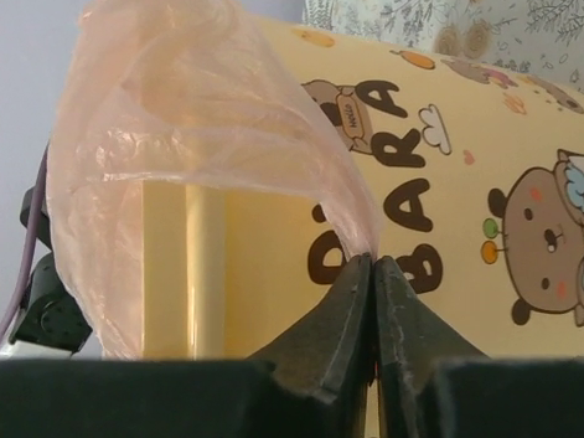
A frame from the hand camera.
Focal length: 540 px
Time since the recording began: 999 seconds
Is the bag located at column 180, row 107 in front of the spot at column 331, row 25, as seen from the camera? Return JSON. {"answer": true}
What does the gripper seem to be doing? It seems to be gripping and handling a thin, see-through plastic bag.
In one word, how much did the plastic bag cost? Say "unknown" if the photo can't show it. Unknown
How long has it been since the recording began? 999 seconds
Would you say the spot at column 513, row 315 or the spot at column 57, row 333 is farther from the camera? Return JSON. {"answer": "spot at column 57, row 333"}
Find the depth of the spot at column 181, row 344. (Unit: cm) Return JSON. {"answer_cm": 13.4}
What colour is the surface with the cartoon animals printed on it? The surface with the cartoon animals is yellow.
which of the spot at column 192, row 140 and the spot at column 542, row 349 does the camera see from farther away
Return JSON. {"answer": "spot at column 542, row 349"}
